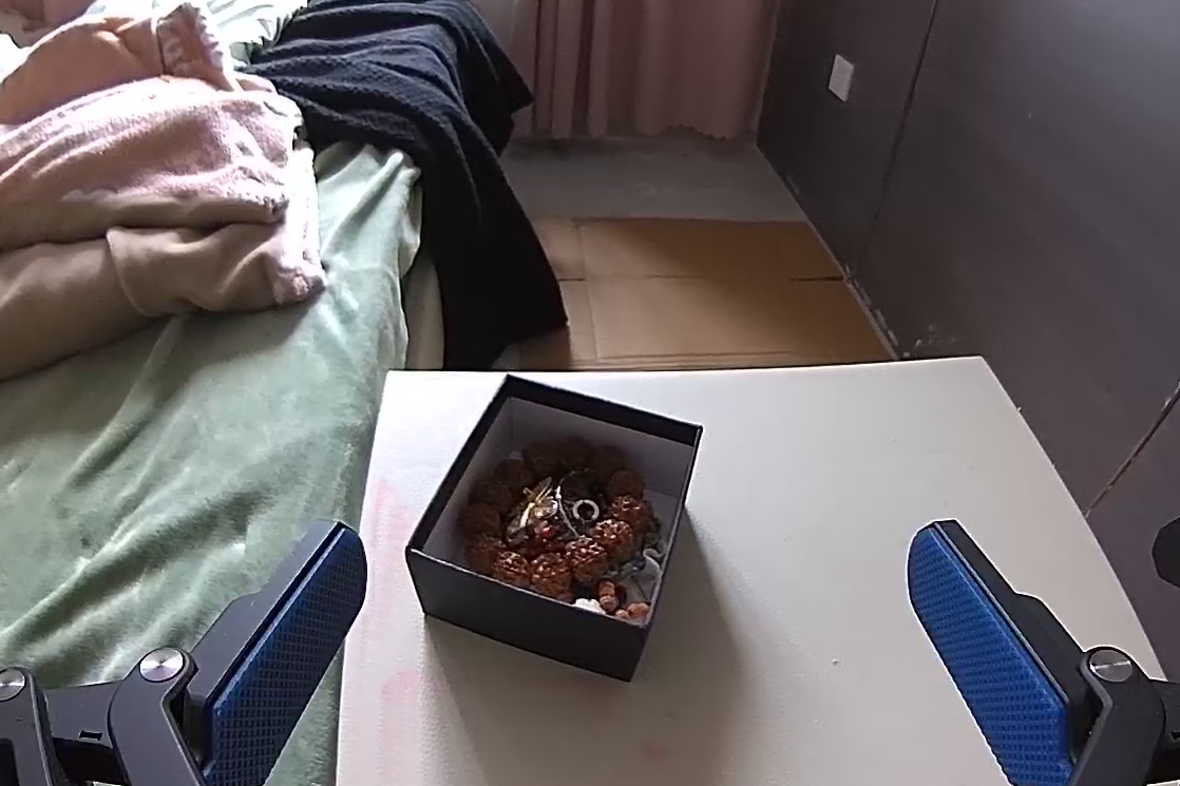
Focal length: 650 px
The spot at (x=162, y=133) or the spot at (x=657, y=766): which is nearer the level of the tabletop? spot at (x=657, y=766)
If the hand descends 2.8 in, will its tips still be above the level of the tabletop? yes
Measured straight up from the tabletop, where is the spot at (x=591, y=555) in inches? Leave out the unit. 1.4
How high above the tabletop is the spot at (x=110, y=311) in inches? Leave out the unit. 1.5
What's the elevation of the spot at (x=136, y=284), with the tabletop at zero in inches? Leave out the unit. 2.1
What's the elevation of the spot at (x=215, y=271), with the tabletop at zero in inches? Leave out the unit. 1.6
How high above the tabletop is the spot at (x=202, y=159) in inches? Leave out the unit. 3.4
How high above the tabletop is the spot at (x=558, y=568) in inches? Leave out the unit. 1.4
